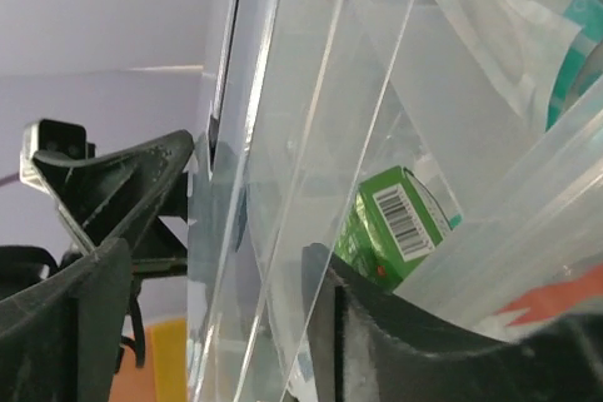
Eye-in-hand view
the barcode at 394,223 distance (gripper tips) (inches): 2.0
